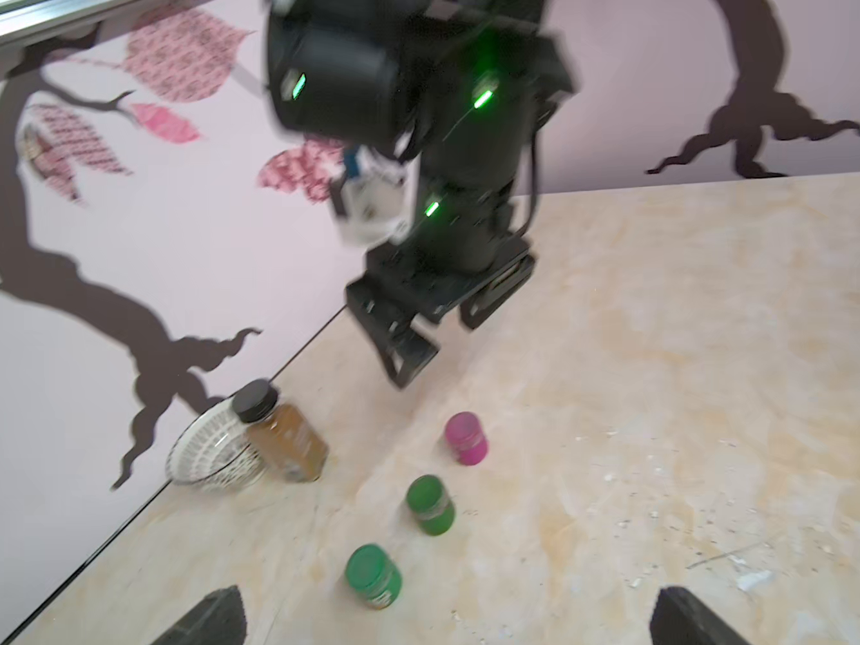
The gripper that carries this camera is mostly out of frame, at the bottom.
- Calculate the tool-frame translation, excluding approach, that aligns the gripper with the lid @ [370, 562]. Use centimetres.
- left 5.3 cm, down 17.6 cm
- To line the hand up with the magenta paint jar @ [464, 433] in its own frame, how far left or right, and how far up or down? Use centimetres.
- right 2.0 cm, down 13.1 cm
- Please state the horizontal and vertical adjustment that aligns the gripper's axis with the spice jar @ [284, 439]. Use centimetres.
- left 14.9 cm, down 15.2 cm
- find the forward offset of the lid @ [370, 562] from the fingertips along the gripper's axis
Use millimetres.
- approx. 164 mm
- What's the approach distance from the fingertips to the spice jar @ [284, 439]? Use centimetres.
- approx. 27.6 cm
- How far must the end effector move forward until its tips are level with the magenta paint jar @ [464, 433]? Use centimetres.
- approx. 25.5 cm
